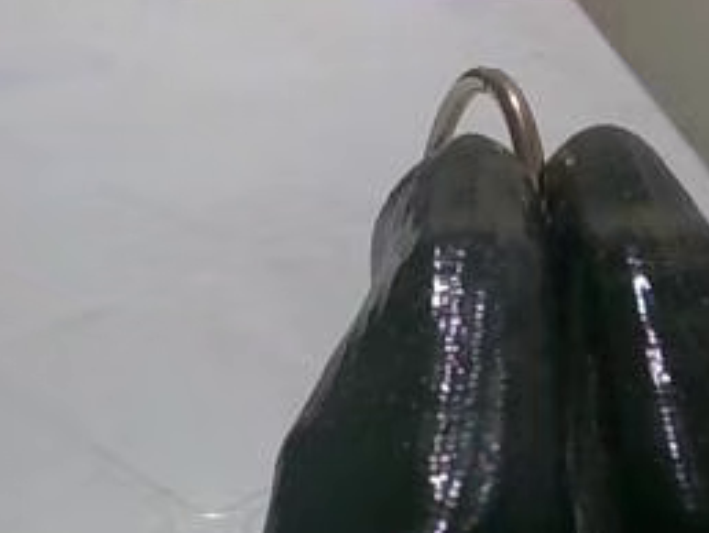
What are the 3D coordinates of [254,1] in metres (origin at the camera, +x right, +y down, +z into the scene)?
(-0.074, -0.197, 0.817)

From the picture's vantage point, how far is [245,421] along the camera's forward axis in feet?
1.102

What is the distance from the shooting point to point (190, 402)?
34.3 centimetres

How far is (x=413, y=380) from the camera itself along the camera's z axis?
66 millimetres

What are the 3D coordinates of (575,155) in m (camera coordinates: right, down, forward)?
(0.018, -0.009, 0.091)

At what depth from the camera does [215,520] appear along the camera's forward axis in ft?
0.985

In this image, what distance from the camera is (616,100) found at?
61.6 cm

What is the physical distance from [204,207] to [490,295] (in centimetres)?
39.5

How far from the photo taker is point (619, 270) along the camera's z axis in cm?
7.2

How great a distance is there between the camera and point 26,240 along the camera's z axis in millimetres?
429

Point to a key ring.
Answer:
[490, 105]

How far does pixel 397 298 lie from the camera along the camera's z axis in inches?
2.86
